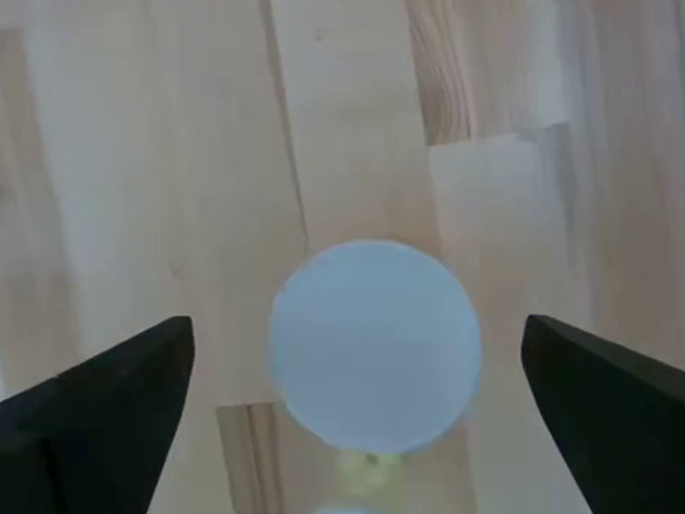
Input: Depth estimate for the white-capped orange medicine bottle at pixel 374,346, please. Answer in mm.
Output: The camera is 103 mm from the white-capped orange medicine bottle at pixel 374,346.
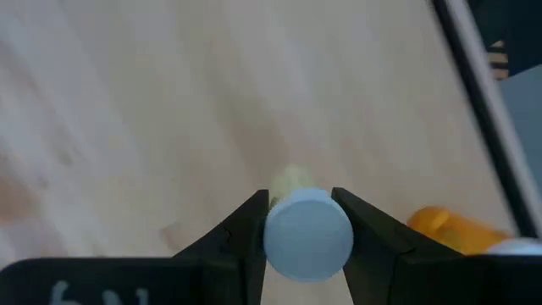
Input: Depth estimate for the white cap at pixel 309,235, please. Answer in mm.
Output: The camera is 79 mm from the white cap at pixel 309,235.
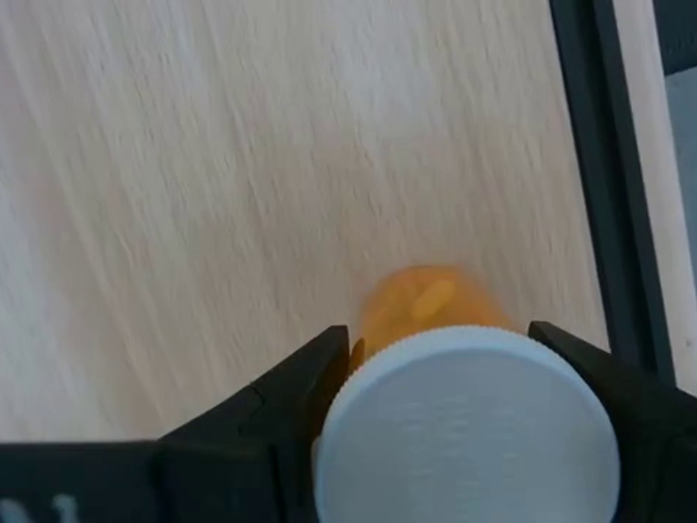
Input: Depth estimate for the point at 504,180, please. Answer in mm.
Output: The camera is 129 mm from the point at 504,180.
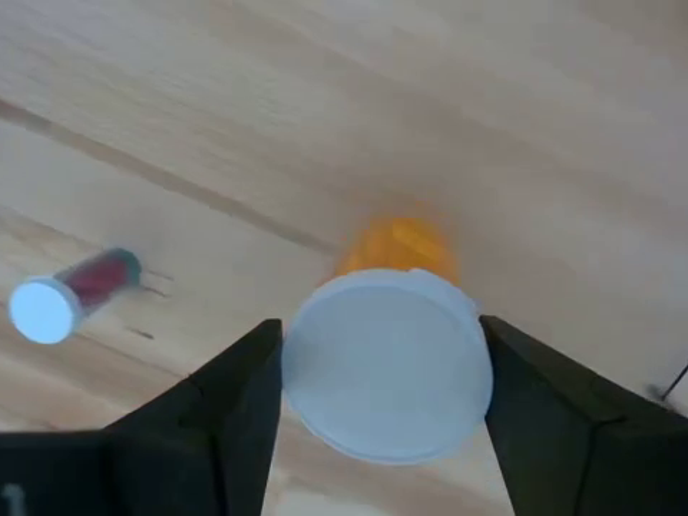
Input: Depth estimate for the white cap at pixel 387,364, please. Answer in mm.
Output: The camera is 99 mm from the white cap at pixel 387,364.
